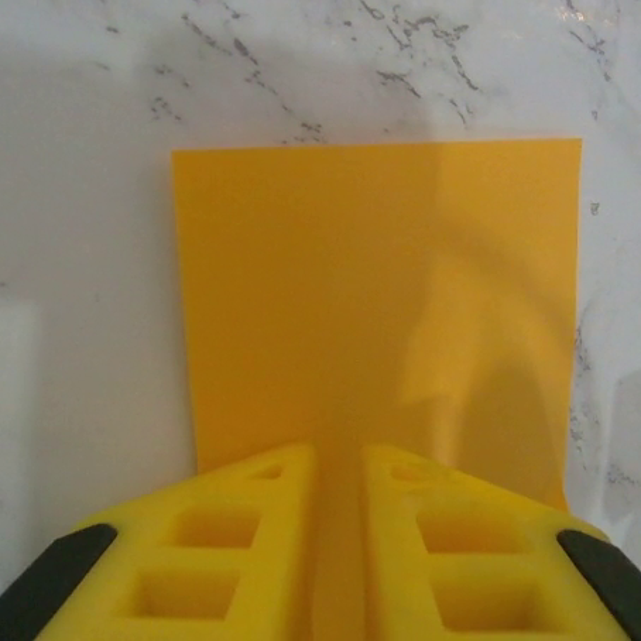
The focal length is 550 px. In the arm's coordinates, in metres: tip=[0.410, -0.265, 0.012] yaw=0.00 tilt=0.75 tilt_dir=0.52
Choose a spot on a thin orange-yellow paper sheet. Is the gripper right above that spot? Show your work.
Thin orange-yellow paper sheet: pixel (379, 294)
Going straight down, the gripper lands at: (334, 470)
Offset right in the image ≈ 0.010 m
Offset up in the image ≈ 0.030 m
Image right, in the arm's axes = (cos(yaw), sin(yaw)) = (cos(0.00), sin(0.00)) = (1.000, 0.000)
Image up, in the arm's axes = (-sin(yaw), cos(yaw)) = (0.000, 1.000)
Move = offset right · image right + offset up · image up = 0.010 · (1.000, 0.000) + 0.030 · (0.000, 1.000) = (0.010, 0.030) m
Goal = tip + move = (0.410, -0.265) + (0.010, 0.030) = (0.420, -0.235) m
Length of the move = √(0.010² + 0.030²) = 0.032 m
Lined up (within 0.02 m)? 0.032 ≥ 0.02, so no
